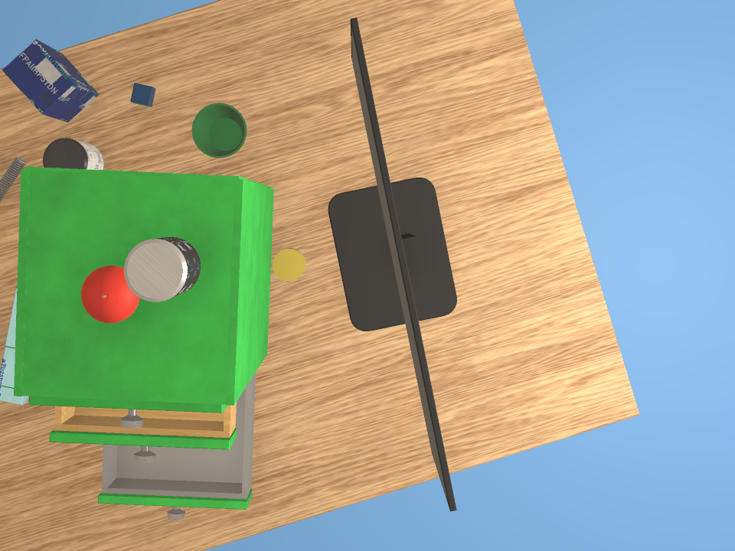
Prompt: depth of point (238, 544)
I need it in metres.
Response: 2.81

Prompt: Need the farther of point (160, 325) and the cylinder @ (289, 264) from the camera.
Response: cylinder @ (289, 264)

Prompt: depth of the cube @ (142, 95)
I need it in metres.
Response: 1.92

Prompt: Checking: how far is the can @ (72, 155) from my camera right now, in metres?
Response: 1.83

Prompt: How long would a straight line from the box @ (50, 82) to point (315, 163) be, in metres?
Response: 0.42

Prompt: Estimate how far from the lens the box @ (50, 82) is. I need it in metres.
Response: 1.79

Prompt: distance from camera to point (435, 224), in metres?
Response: 1.95

